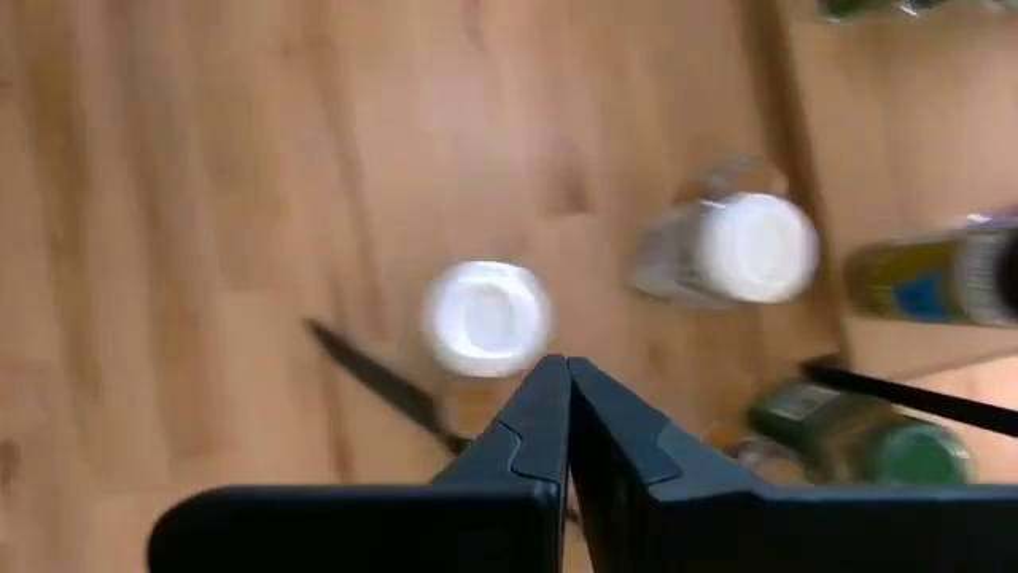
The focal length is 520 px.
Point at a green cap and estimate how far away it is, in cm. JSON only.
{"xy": [916, 452], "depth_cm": 21.5}
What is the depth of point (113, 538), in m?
0.282
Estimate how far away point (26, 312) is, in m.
0.279
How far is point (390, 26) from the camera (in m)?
0.300
